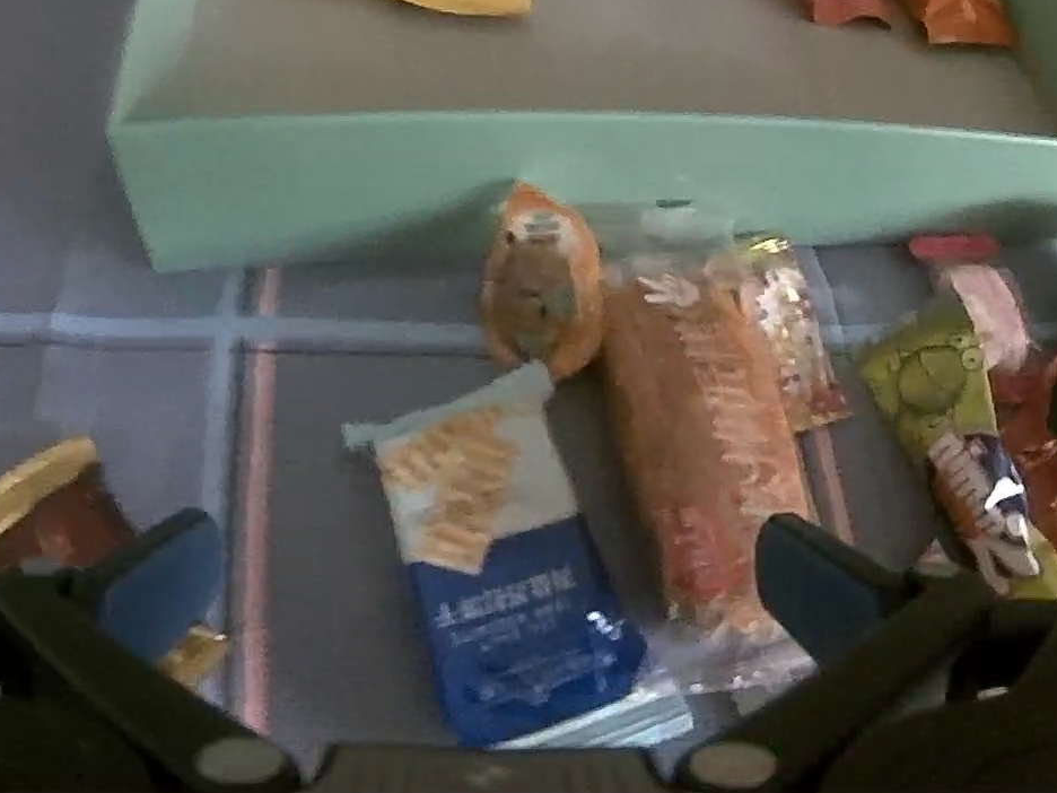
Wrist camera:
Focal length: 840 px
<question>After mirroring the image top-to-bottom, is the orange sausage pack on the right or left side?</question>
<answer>right</answer>
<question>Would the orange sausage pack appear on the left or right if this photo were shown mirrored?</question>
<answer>left</answer>
